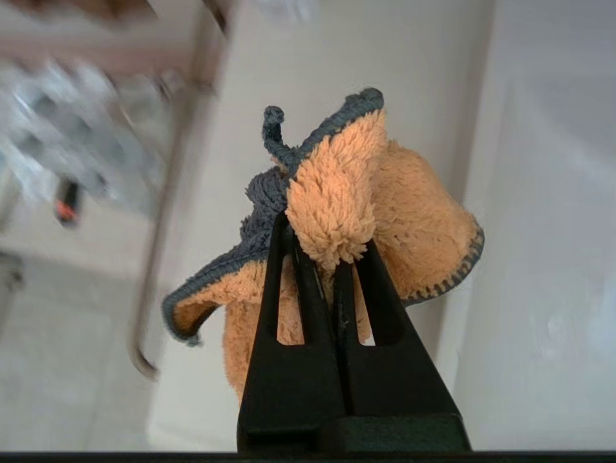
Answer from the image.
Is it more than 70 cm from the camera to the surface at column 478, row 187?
No.
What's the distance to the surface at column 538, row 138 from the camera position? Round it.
38 cm.
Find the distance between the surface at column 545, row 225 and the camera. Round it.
38 cm.
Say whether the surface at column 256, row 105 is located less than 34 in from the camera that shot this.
Yes.
